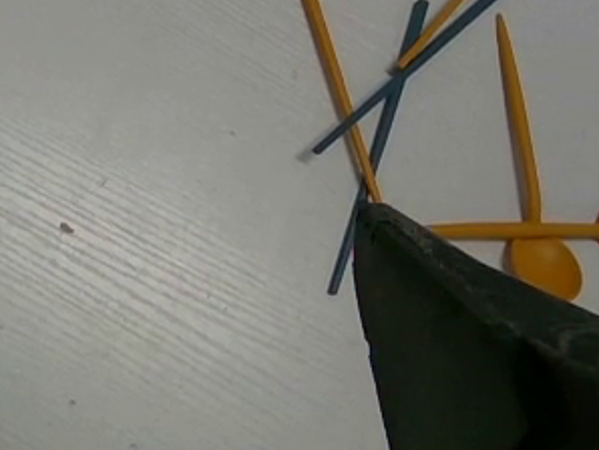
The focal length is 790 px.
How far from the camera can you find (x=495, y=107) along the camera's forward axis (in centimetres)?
48.9

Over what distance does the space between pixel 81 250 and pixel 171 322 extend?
0.183 ft

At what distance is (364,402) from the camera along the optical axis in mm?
419

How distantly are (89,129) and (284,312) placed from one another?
0.134 meters

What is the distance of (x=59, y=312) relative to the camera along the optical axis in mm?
360

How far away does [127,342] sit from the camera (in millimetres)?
372

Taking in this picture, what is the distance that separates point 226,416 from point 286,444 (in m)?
0.033

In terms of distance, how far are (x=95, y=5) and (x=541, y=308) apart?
1.129ft

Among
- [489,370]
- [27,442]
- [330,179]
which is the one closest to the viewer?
[489,370]

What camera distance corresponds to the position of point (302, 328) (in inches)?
16.20

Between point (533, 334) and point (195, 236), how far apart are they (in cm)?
31.4

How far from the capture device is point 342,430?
0.411 m

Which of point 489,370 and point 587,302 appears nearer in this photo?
point 489,370

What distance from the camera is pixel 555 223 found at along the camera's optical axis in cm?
48.3

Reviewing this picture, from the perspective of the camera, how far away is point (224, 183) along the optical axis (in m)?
0.406

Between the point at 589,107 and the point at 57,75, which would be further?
the point at 589,107

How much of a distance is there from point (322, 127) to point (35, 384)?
0.201 meters

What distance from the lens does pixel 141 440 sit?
1.205 ft

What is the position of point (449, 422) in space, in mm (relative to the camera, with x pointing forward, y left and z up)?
(107, -18, -25)

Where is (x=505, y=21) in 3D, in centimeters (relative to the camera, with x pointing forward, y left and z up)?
(50.7, -12.7, 12.8)

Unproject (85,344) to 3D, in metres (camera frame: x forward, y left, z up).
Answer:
(0.363, 0.099, -0.056)

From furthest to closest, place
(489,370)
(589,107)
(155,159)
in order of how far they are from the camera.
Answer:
1. (589,107)
2. (155,159)
3. (489,370)

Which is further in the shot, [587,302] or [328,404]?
[587,302]
